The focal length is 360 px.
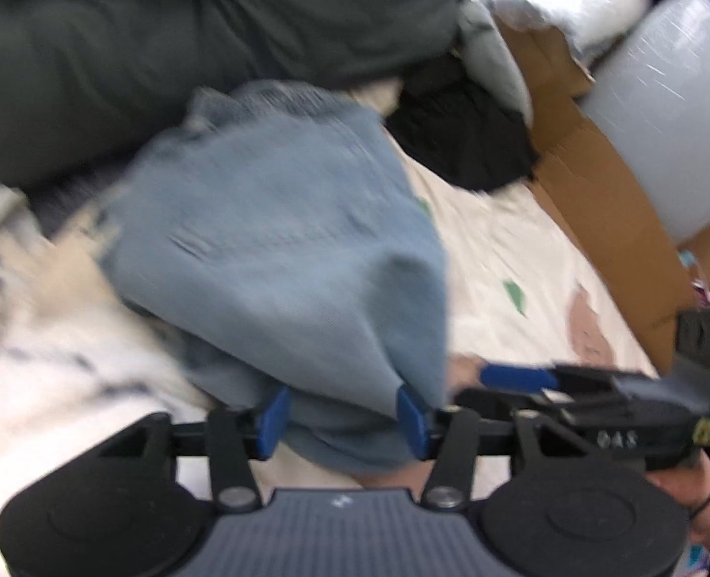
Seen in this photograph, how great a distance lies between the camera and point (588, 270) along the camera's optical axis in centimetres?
66.0

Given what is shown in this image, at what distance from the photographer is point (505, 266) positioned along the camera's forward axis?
1.668 feet

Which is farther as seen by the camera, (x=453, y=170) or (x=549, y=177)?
(x=549, y=177)

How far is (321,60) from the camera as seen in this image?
0.406m

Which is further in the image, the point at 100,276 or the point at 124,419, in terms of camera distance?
the point at 100,276

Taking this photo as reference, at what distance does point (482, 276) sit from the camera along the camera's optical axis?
47.1 centimetres

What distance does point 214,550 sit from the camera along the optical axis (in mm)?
43

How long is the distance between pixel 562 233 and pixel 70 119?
826 millimetres

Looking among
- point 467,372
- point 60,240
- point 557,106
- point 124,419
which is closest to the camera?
point 124,419

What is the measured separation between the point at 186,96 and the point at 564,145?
2.615 feet

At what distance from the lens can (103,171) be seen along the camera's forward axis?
0.295 meters

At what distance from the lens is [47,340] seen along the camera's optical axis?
0.484 feet

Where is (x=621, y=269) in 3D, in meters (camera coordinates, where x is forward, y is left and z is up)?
(0.691, -0.656, 0.056)

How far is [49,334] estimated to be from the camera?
153 mm

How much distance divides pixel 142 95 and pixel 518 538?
38.6cm

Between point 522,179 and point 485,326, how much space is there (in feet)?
1.070

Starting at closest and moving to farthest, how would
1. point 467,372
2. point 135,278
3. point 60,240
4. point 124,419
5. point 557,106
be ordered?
point 124,419, point 135,278, point 60,240, point 467,372, point 557,106

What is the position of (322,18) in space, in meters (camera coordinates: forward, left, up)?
(0.345, 0.036, 0.337)

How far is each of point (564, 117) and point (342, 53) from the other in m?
0.564

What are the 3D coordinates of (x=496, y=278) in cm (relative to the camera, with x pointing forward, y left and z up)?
(48.6, -20.5, 1.5)

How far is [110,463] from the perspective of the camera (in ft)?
0.205

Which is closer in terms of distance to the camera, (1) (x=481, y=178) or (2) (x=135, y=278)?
(2) (x=135, y=278)

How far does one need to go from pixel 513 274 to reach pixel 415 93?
32.0 centimetres
